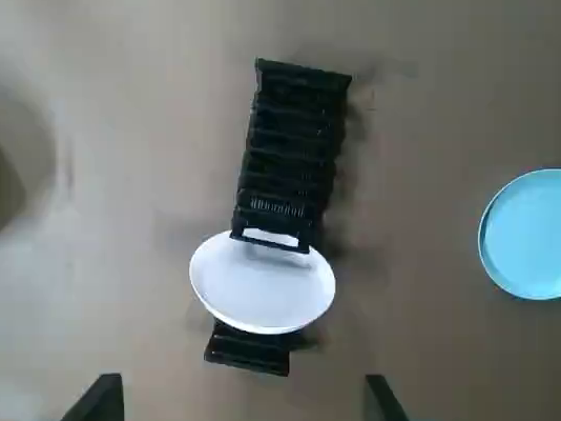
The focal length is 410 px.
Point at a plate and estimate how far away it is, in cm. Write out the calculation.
Location: (541, 243)
Opposite edges: (540, 169), (540, 299)
Size in the image = 299 − 169 = 130 px
Physical size ≈ 18.5 cm
Distance from the camera = focal length × physical size ÷ size in the image = 410 × 18.5 ÷ 130 = 58.3 cm
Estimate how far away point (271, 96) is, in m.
0.533
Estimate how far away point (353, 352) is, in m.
0.619
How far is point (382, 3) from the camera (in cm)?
53.9
